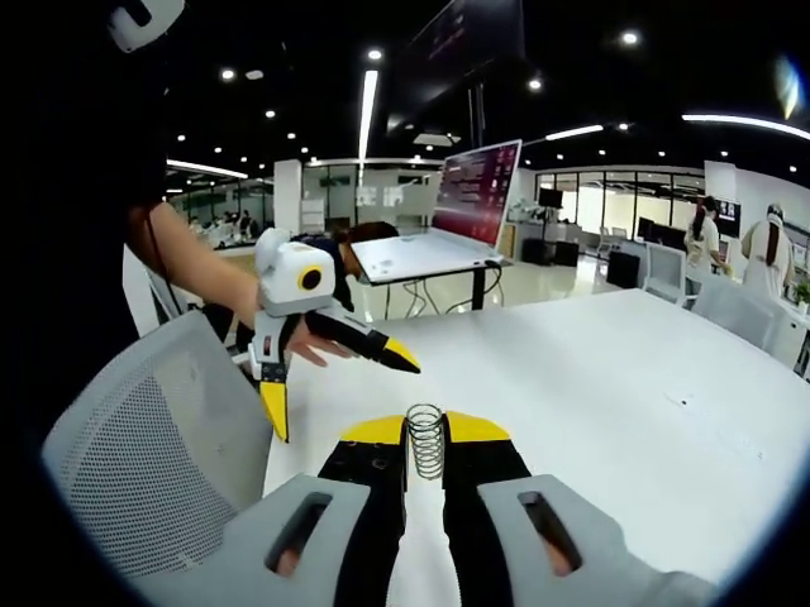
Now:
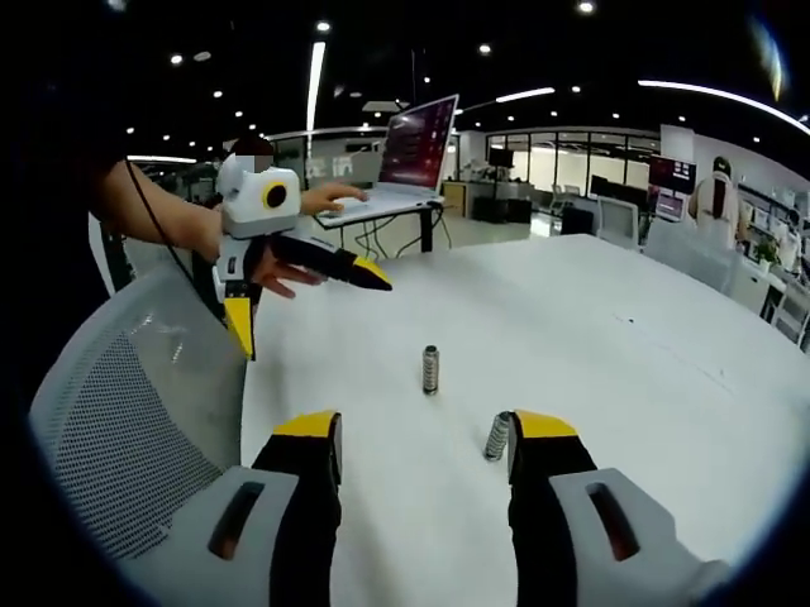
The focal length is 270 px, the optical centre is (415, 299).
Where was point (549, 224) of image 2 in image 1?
[595, 267]
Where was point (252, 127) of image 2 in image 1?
[304, 150]
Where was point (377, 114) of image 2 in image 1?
[429, 147]
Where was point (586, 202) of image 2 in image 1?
[633, 246]
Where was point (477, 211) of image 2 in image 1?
[525, 253]
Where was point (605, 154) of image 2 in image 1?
[651, 194]
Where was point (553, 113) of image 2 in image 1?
[601, 151]
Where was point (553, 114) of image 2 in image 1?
[601, 152]
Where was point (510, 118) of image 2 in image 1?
[559, 156]
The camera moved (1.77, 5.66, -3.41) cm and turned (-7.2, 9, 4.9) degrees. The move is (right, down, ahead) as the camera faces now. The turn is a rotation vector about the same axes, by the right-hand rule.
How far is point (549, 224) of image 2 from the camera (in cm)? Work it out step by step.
Same point in image 1: (595, 267)
Lens distortion: too large to triangulate
Depth ≈ 457.7 cm
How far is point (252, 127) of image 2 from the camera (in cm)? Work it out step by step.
Same point in image 1: (304, 150)
Lens distortion: too large to triangulate
Depth ≈ 387.6 cm
